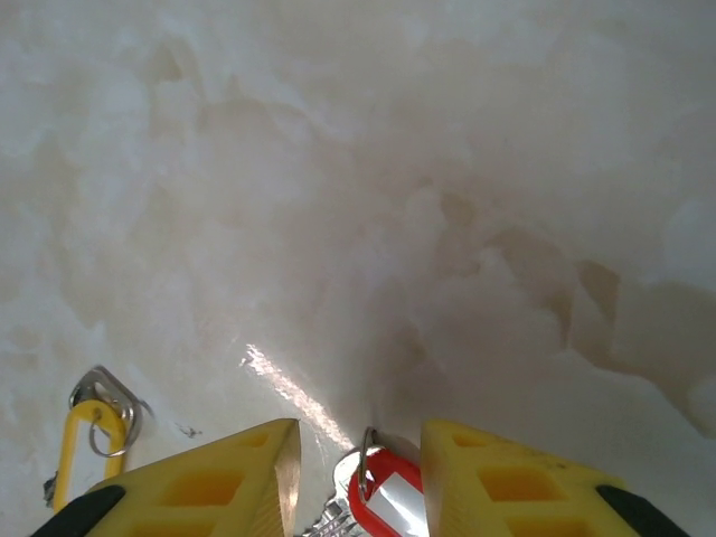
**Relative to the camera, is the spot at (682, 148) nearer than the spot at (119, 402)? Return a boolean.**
true

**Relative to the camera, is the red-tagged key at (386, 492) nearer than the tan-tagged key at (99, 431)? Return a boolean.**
true

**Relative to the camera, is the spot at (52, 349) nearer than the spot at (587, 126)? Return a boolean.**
false

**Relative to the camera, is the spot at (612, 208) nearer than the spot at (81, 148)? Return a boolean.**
true

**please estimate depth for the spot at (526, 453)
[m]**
0.073

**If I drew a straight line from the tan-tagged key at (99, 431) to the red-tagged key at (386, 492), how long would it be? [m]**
0.092

